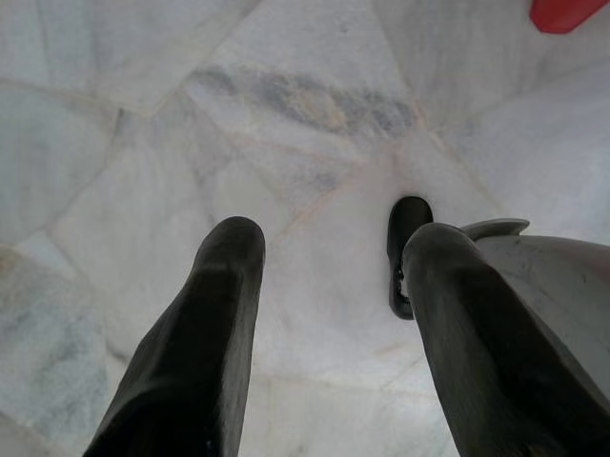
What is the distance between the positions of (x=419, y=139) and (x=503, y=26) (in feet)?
0.691

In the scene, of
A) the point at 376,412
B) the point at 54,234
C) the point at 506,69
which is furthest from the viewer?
the point at 54,234

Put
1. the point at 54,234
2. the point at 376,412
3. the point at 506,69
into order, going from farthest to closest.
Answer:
the point at 54,234
the point at 376,412
the point at 506,69

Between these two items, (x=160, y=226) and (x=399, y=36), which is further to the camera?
(x=160, y=226)

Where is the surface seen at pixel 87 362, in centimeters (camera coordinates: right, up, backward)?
(-43.0, -26.3, -74.8)

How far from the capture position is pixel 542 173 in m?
0.595

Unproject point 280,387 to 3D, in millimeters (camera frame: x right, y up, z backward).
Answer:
(-48, -283, -683)

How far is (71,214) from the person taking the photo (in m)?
0.734

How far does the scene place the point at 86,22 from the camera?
708 mm

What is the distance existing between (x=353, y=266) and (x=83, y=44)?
64.1cm

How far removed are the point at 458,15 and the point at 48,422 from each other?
1066mm

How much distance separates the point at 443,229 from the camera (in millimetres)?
97

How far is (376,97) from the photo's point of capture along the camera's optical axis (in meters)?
0.623

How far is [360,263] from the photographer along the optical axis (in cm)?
64.6

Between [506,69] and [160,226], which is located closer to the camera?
[506,69]

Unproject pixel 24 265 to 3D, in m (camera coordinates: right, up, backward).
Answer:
(-0.561, -0.075, -0.758)

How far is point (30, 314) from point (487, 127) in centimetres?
91.0

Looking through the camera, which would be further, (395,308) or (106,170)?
(106,170)

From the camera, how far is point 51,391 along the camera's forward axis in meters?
0.768

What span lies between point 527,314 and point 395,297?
22.94 inches

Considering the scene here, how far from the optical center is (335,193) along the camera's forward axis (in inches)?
25.35

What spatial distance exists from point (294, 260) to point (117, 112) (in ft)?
1.387

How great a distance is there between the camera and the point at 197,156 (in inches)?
26.80
